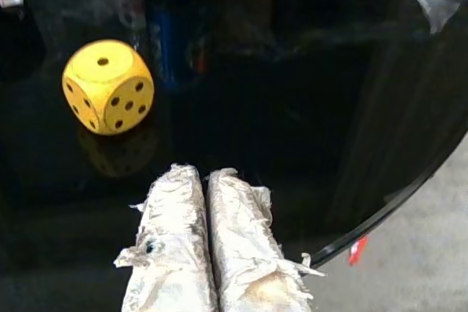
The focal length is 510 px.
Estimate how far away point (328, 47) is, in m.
0.412
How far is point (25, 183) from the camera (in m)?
0.362
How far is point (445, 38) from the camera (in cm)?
40.7
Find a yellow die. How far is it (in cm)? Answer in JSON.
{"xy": [107, 75], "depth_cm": 34.2}
